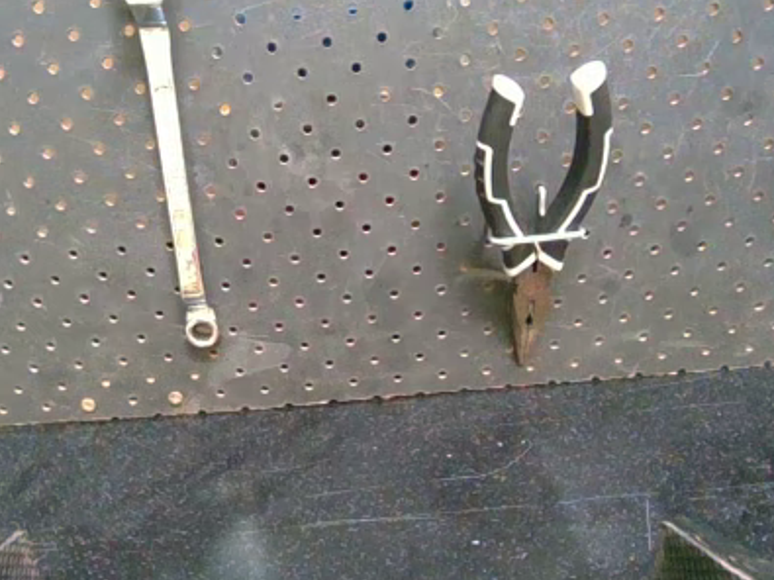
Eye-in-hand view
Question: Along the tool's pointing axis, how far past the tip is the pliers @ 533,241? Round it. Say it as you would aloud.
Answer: twenty-two centimetres

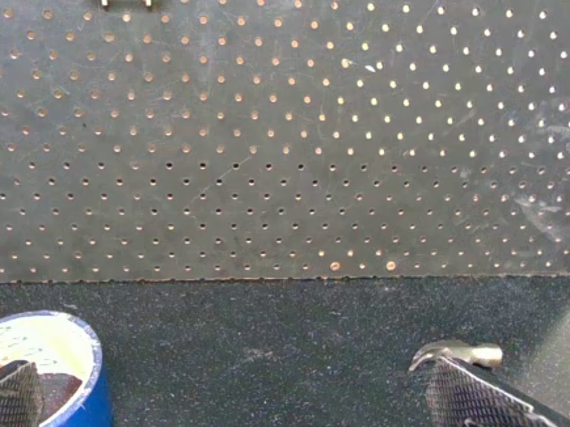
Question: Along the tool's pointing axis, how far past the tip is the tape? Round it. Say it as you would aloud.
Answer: thirteen centimetres

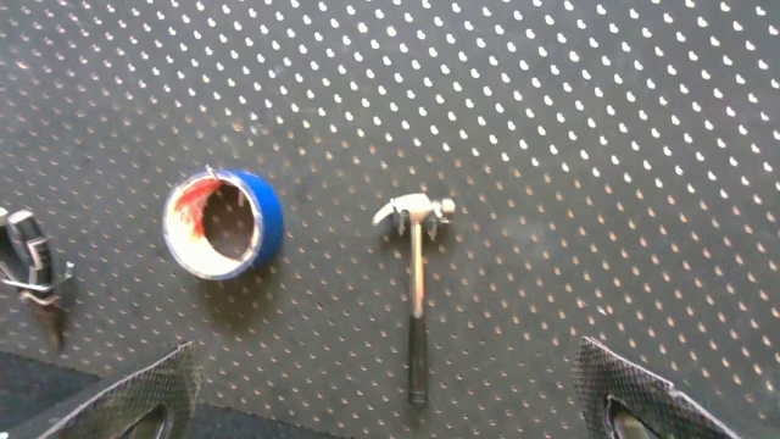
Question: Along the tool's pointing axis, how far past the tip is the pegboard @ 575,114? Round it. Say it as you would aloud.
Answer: twenty-six centimetres

